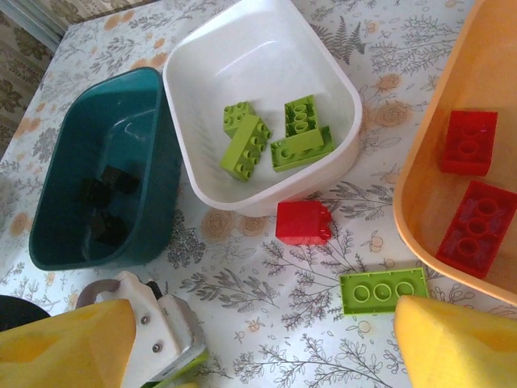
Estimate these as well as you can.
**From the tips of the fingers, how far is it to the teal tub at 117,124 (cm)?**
44.5 cm

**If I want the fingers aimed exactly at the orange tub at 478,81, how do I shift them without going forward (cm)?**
19.5 cm to the right and 4.5 cm up

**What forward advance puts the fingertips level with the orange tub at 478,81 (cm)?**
22.3 cm

